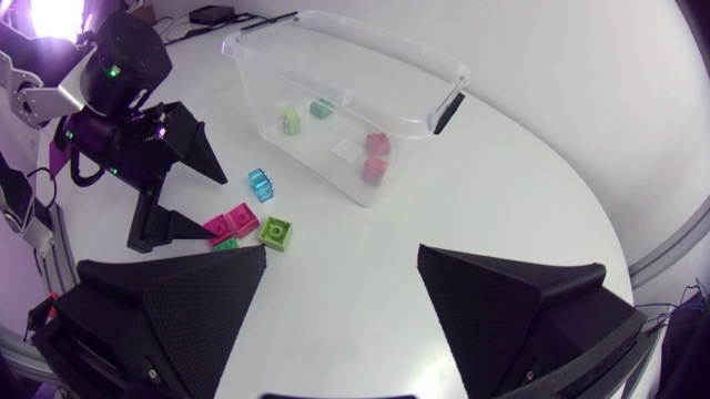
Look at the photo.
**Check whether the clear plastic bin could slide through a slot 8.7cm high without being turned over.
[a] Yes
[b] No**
b

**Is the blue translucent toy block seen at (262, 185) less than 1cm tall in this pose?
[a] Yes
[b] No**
b

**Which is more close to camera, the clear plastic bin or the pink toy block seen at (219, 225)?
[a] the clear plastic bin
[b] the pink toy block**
a

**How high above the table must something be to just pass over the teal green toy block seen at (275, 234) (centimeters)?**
2.3cm.

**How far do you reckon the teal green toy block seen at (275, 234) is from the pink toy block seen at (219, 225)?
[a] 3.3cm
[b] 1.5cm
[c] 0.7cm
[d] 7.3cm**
d

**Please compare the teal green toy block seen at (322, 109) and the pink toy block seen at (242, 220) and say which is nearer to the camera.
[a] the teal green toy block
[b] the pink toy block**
a

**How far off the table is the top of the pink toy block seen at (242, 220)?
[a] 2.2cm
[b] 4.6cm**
a

